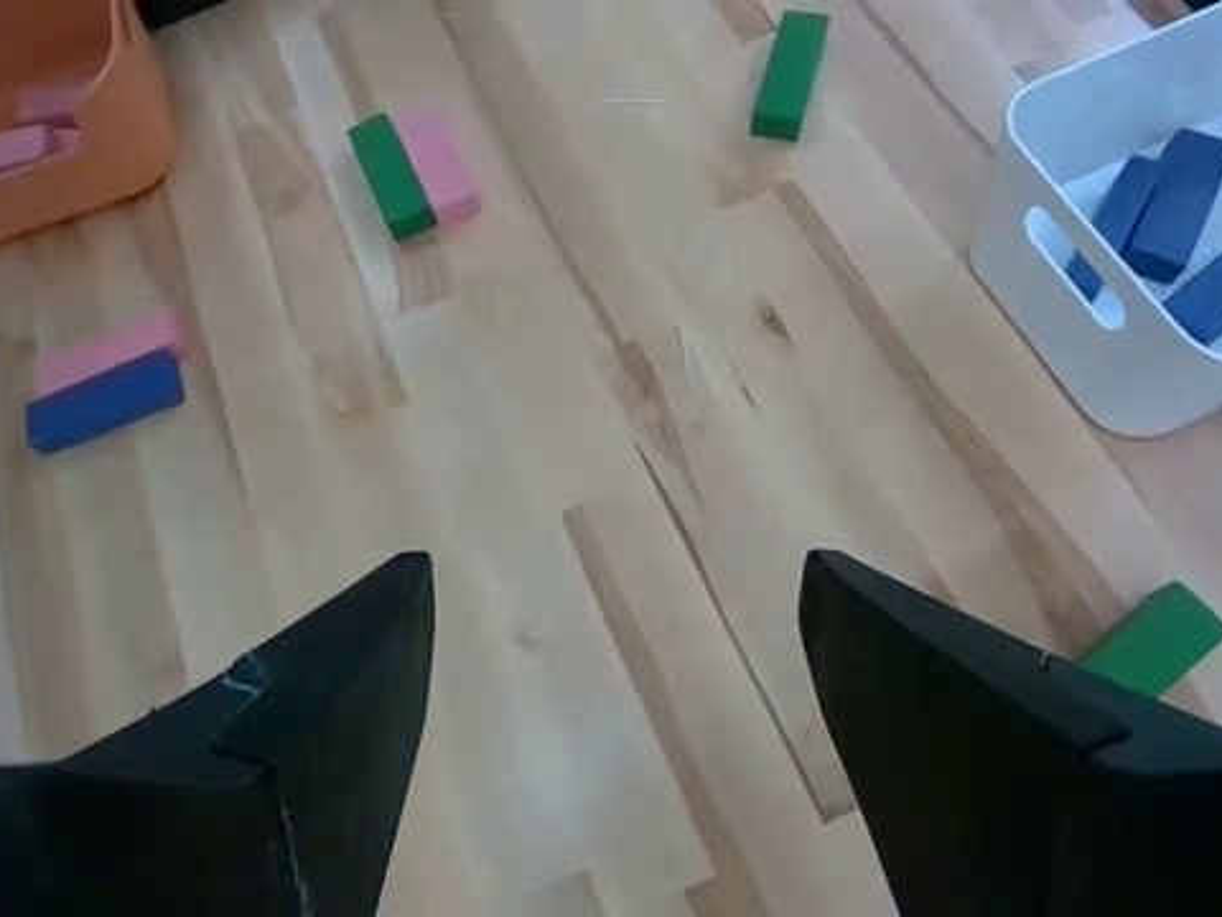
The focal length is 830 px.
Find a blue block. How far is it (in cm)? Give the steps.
Position in the image: (113, 398)
Edges: (28, 433), (179, 372)
Size in pixels = sqrt((179 - 28)^2 + (433 - 372)^2) = 163 px
Physical size ≈ 7.8 cm
Distance = focal length * physical size / size in pixels = 830 * 7.8 / 163 = 39.7 cm
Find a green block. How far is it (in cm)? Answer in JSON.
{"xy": [1169, 632], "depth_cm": 30.0}
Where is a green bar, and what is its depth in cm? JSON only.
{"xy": [378, 149], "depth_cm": 44.1}
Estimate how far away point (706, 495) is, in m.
0.359
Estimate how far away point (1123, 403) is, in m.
0.326
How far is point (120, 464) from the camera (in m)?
0.404
